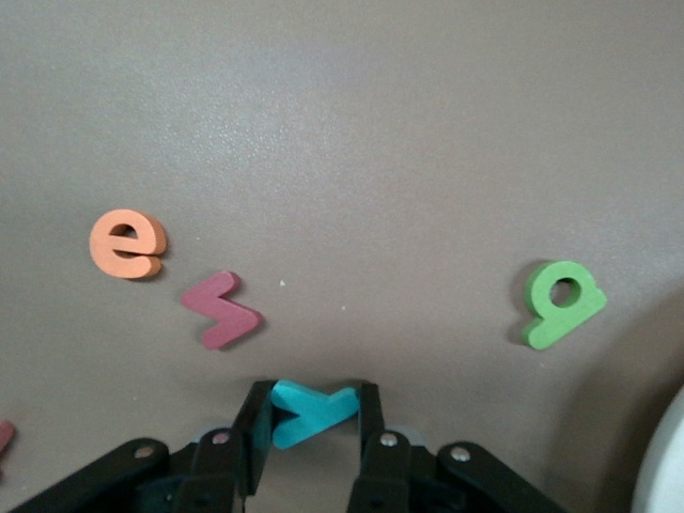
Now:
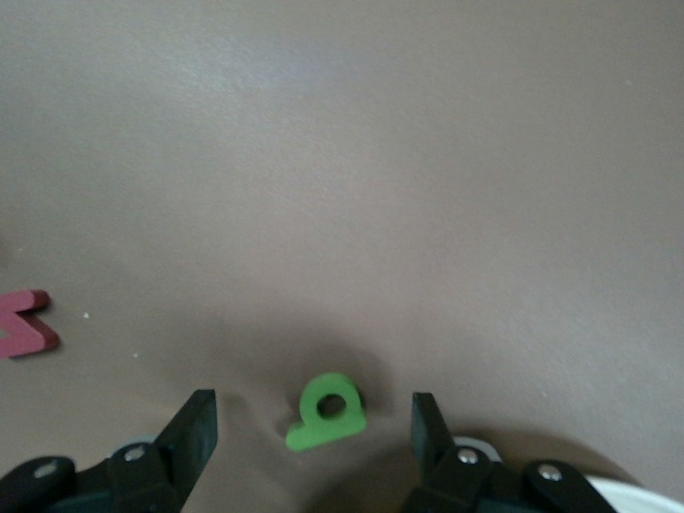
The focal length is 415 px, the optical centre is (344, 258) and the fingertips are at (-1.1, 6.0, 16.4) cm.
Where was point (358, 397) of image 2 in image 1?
[590, 275]
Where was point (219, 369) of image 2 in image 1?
[430, 297]
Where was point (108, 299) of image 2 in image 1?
[296, 263]
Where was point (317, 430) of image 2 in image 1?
[559, 320]
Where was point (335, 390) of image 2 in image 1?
[565, 274]
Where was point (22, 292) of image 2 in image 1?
[221, 274]
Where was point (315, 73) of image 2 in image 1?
out of view
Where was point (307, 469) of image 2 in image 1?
[553, 369]
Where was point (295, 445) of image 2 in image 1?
[540, 342]
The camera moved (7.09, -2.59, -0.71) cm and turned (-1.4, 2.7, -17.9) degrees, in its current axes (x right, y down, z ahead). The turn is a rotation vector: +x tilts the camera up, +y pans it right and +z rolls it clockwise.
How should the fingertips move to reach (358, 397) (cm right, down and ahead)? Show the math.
In image 1: (590, 275)
Lens distortion: small
With the camera's turn undone = (590, 275) rotated by (1.4, -2.7, 17.9) degrees = (549, 334)
Disparity in x = 549 - 358 = 191 px
Pixels from centre = 549 - 344 = 205 px
Depth = (focal length × move right - pixels from centre × move ahead) / disparity = (415 × 7.09 - 205 × (-0.71)) / 191 = (2942.35 - (-145.55)) / 191 = 3087.9 / 191 = 16.2 cm
Right of the camera = (x - centre x) × depth / focal length = (358 - 344) × 16.2 / 415 = 0.5 cm
Down from the camera = (y - centre y) × depth / focal length = (397 - 258) × 16.2 / 415 = 5.4 cm
From the fingertips = (right, down, depth) - fingertips = (0.5, 5.4, 16.2) - (-1.1, 6.0, 16.4) = (1.6, -0.6, -0.2) cm
Would closing now pinch that exact spot? yes
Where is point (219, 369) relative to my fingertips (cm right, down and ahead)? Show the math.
In image 1: (430, 297)
Lens distortion: small
With the camera's turn undone = (430, 297) rotated by (1.4, -2.7, 17.9) degrees = (396, 308)
Disparity in x = 396 - 219 = 177 px
Pixels from centre = 396 - 344 = 52 px
Depth = (focal length × move right - pixels from centre × move ahead) / disparity = (415 × 7.09 - 52 × (-0.71)) / 177 = (2942.35 - (-36.92)) / 177 = 2979.27 / 177 = 16.8 cm
Right of the camera = (x - centre x) × depth / focal length = (219 - 344) × 16.8 / 415 = -5.1 cm
Down from the camera = (y - centre y) × depth / focal length = (369 - 258) × 16.8 / 415 = 4.5 cm
From the fingertips = (right, down, depth) - fingertips = (-5.1, 4.5, 16.8) - (-1.1, 6.0, 16.4) = (-4.0, -1.5, 0.4) cm
Would closing now pinch that exact spot? maybe
